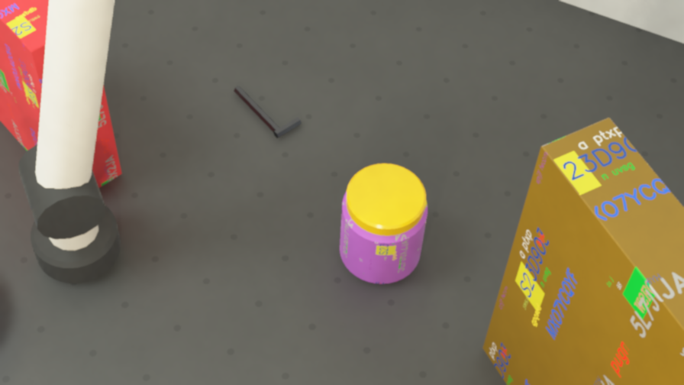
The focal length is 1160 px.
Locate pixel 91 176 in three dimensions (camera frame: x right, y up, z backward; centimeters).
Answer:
(-21.7, 1.4, -100.2)

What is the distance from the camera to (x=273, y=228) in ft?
3.649

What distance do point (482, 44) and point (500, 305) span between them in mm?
385

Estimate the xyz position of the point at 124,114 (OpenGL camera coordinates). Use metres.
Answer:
(-0.223, 0.079, -1.186)

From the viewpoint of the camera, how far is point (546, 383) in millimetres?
944

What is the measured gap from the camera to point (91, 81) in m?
0.887

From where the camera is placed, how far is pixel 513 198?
1.143 m

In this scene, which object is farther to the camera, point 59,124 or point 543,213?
point 59,124

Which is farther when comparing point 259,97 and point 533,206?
point 259,97

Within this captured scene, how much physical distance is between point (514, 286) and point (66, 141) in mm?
379

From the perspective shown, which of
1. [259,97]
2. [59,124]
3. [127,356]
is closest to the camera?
[59,124]

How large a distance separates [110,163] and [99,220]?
4.65 inches

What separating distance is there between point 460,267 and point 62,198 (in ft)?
1.229

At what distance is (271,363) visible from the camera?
1030 mm

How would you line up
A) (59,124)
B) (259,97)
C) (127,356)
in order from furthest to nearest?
(259,97) > (127,356) > (59,124)

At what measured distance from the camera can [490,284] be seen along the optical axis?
108.5cm

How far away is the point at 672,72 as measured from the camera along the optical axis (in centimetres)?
124.5

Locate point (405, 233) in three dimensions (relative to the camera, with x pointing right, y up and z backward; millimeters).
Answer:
(56, -36, -1019)

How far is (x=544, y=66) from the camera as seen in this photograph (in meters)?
1.244

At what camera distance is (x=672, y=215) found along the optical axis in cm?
76.9

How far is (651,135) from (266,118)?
39.7cm

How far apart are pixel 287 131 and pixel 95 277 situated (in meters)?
0.247
